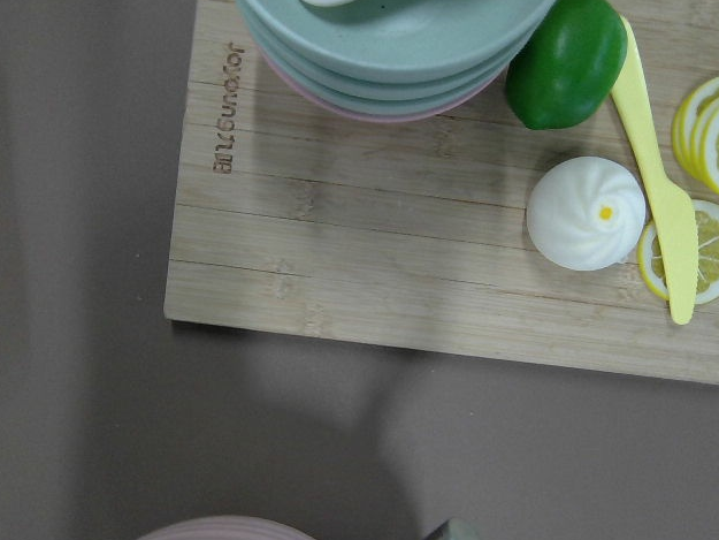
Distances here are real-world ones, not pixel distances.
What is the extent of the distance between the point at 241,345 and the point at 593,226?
0.201 meters

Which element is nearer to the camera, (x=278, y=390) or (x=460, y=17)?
(x=460, y=17)

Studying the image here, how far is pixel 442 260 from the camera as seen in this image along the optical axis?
29.7cm

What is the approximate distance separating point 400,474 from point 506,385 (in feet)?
0.269

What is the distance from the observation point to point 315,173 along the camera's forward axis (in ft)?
0.953

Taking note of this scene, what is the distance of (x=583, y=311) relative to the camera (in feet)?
0.978

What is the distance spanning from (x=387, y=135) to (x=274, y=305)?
0.367 ft

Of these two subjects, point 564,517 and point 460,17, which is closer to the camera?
point 460,17

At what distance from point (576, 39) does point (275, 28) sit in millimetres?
140

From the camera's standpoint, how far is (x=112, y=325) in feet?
1.016

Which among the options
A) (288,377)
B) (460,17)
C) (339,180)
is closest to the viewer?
(460,17)

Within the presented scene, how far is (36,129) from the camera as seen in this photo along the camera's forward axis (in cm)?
30.1

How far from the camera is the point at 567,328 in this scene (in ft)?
0.980

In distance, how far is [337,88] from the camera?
0.204m

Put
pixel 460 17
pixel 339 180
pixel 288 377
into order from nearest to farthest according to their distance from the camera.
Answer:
pixel 460 17, pixel 339 180, pixel 288 377

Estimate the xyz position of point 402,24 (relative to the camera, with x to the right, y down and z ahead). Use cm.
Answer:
(1.9, -10.8, 23.3)

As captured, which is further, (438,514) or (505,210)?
(438,514)

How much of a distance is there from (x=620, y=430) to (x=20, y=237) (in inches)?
14.43

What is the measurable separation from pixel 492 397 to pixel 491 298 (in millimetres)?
60

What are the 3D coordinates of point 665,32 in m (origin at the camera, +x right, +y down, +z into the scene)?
(0.169, -0.131, 0.291)

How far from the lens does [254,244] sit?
11.47 inches

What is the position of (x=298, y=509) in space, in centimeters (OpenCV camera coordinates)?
(-3.6, 14.3, 31.7)

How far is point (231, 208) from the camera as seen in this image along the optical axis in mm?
291
